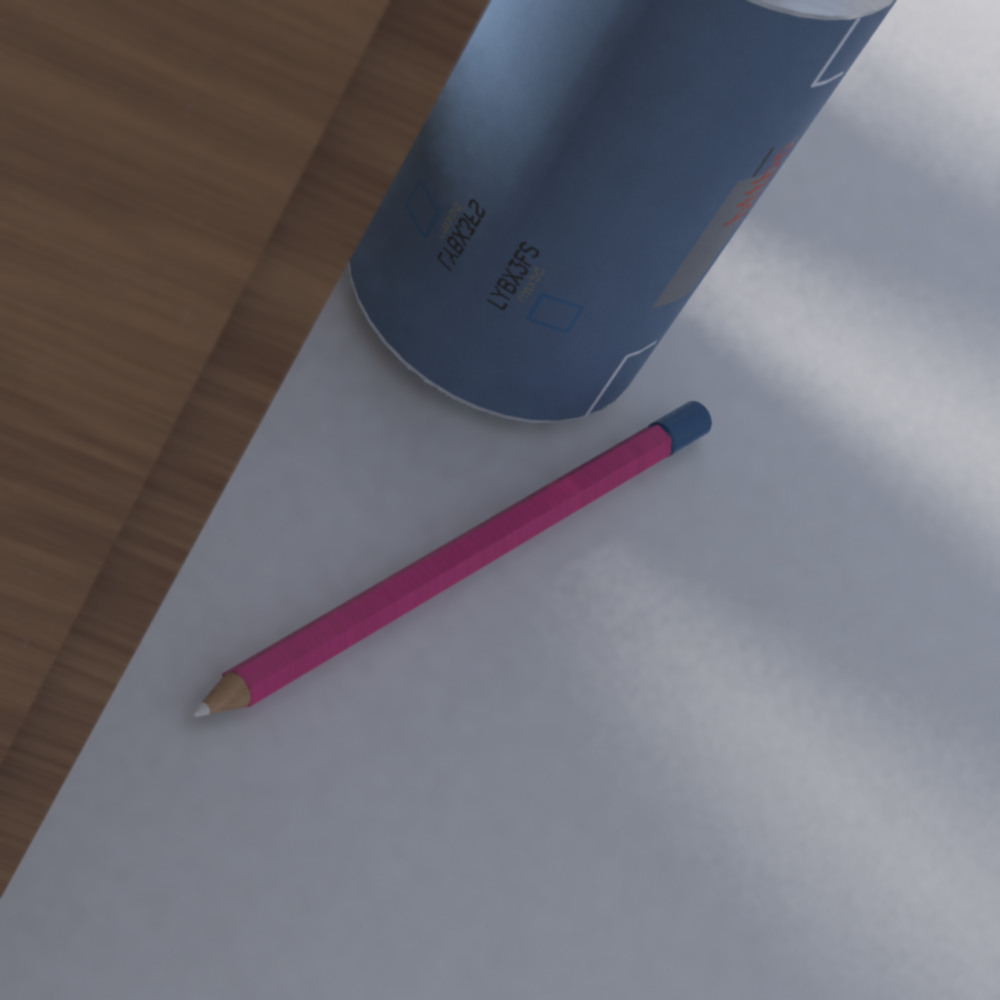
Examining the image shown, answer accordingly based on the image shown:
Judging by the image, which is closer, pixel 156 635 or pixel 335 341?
pixel 156 635

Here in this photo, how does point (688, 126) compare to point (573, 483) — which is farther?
point (573, 483)

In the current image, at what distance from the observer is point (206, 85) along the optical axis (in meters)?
0.244

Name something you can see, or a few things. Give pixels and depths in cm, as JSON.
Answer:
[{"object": "pencil", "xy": [452, 562], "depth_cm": 49.0}]

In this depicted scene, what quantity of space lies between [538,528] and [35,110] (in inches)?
10.55

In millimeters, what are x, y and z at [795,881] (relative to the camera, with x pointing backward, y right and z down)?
(-487, 55, 71)

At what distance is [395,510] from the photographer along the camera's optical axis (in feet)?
1.649

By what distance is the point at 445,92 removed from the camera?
0.496 meters

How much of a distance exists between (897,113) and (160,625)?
0.901 feet

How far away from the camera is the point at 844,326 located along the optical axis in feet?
1.946

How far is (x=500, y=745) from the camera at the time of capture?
47.8 centimetres

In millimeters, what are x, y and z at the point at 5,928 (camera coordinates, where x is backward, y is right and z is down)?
(-414, -78, 68)

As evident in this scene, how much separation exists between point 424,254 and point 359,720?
0.095m

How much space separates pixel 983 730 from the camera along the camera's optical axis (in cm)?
53.2

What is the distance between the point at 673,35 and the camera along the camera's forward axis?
1.481ft

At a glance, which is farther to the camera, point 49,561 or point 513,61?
point 513,61

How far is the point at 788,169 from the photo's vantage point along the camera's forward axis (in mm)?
621

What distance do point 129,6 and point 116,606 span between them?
8.9 cm
